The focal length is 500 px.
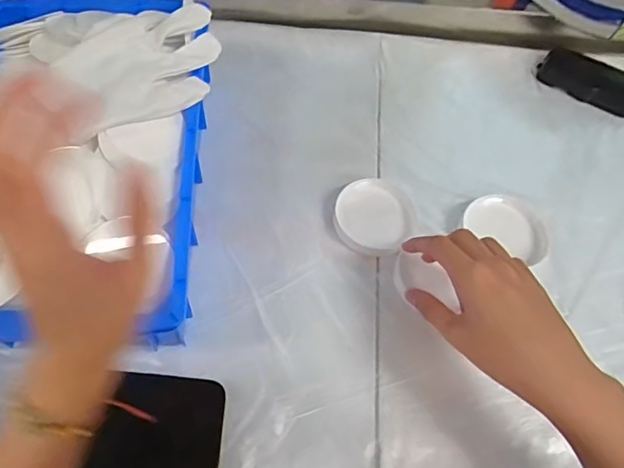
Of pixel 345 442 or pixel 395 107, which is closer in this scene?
pixel 345 442

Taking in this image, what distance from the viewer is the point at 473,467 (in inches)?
16.28

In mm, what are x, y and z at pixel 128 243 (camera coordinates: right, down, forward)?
(-89, 5, 228)

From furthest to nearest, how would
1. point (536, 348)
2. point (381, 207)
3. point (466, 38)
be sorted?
point (466, 38) → point (381, 207) → point (536, 348)

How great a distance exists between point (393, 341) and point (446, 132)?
24.7 centimetres

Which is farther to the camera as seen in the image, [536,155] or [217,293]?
[536,155]

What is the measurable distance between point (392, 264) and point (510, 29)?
1.218 ft

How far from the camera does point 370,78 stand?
0.60 m

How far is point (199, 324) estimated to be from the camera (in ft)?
1.42

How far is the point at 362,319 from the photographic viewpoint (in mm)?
458

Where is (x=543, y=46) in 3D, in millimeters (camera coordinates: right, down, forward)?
(278, -233, 650)

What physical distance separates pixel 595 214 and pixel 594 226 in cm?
1.3

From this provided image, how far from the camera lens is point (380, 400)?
0.42 meters

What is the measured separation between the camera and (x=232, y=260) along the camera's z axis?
1.525ft

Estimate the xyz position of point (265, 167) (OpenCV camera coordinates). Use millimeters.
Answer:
(-51, -72, 522)

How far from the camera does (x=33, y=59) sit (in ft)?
1.38

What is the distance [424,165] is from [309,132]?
0.415 ft

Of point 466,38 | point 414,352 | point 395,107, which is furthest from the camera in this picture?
point 466,38

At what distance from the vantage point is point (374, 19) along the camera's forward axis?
62.6 centimetres

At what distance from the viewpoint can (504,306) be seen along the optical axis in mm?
361

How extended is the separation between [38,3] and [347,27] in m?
0.37

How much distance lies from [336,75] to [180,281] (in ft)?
1.15

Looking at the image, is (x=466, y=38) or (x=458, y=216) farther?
(x=466, y=38)
